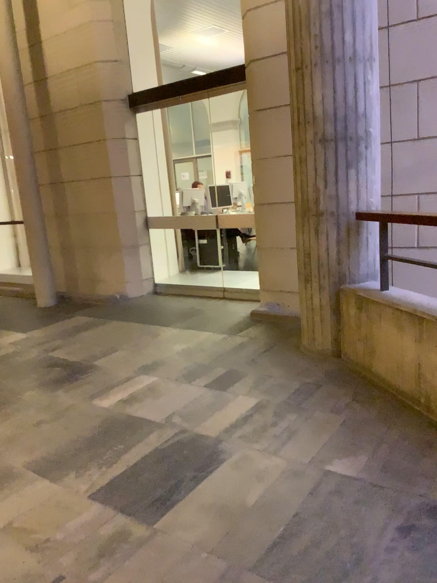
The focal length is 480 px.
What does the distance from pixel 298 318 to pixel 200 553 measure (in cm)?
260

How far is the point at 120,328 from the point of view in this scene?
434cm

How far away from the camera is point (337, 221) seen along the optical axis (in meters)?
2.95

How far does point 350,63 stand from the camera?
9.18ft

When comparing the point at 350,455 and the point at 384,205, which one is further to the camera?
the point at 384,205

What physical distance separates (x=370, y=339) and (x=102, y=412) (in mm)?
1559

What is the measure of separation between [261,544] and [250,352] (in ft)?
6.12

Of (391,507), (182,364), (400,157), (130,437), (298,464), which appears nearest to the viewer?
(391,507)

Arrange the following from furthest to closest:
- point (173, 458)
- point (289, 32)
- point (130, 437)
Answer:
point (289, 32)
point (130, 437)
point (173, 458)

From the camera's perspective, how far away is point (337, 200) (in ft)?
9.59

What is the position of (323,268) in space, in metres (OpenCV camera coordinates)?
(0.66, -0.10, 3.03)

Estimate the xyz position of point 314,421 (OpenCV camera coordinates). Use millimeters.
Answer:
(470, 662, 2354)

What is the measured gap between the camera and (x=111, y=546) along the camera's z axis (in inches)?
64.1

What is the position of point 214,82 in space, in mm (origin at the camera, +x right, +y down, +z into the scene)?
(-34, -1965, 4688)

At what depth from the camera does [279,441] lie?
2.19 meters

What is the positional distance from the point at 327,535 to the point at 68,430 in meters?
1.45

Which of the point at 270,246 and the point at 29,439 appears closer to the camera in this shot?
the point at 29,439

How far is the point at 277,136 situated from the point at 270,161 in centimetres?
22

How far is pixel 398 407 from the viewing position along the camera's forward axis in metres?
2.41

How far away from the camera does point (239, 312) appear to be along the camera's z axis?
4.55 meters

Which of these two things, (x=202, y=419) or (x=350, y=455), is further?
(x=202, y=419)

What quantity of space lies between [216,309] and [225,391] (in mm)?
1944

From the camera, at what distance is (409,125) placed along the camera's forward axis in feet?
11.3
